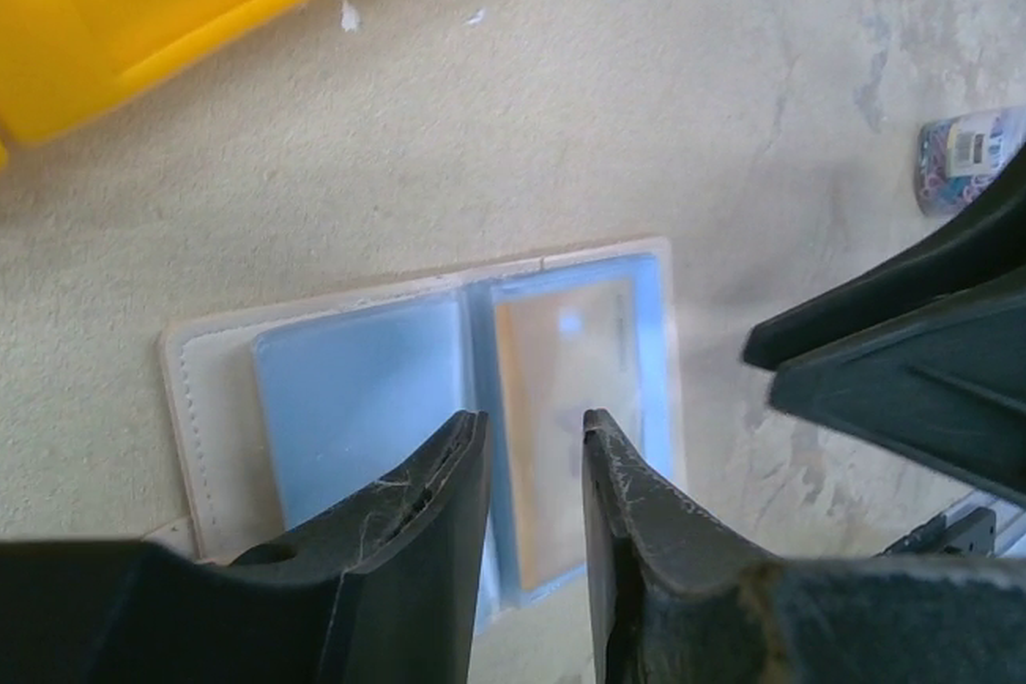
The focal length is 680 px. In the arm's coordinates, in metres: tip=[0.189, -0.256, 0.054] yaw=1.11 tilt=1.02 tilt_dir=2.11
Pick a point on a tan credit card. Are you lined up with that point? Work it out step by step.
Tan credit card: pixel (561, 330)
Spot straight below the gripper: (429, 400)
Gap right in the picture ~ 0.046 m
Gap up in the picture ~ 0.017 m
Picture right, in the arm's axes = (cos(yaw), sin(yaw)) = (cos(1.11), sin(1.11)) = (0.445, 0.896)
Picture up, in the arm's axes = (-sin(yaw), cos(yaw)) = (-0.896, 0.445)
Move = gap right * picture right + gap up * picture up = 0.046 * (0.445, 0.896) + 0.017 * (-0.896, 0.445) = (0.005, 0.049) m
New position = tip + move = (0.189, -0.256) + (0.005, 0.049) = (0.194, -0.207) m
Distance to move = sqrt(0.005**2 + 0.049**2) = 0.049 m
Lined up (within 0.02 m)? 0.049 >= 0.02, so no
